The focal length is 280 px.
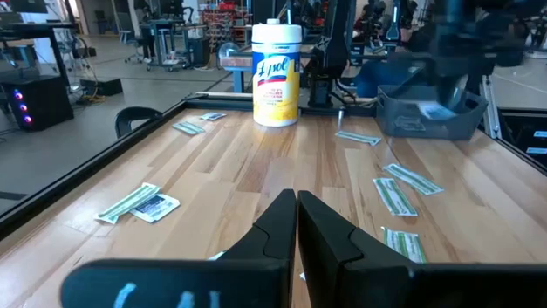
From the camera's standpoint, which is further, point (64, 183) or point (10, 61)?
point (10, 61)

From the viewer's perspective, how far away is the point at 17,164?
216.1 cm

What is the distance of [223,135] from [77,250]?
0.34 meters

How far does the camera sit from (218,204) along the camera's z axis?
0.38m

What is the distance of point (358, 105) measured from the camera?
74.5 centimetres

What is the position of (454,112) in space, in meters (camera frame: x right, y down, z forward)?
(0.363, -0.084, 0.564)

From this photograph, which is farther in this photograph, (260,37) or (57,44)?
(57,44)

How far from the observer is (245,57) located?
168.5cm

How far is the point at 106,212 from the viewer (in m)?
0.36

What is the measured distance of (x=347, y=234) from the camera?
0.230 ft

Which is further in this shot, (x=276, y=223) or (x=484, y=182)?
(x=484, y=182)

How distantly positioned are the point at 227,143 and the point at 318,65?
299mm

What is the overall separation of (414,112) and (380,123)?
3.32 inches

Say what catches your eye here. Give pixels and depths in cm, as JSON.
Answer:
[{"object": "grey bin", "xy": [429, 114], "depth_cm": 56.0}, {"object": "square", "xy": [142, 204], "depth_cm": 38.1}]

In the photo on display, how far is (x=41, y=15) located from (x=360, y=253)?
4.52m

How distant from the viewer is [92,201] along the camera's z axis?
391mm

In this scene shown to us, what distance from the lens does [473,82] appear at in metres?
0.64

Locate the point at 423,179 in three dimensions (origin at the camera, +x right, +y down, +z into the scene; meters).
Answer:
(0.237, 0.040, 0.443)
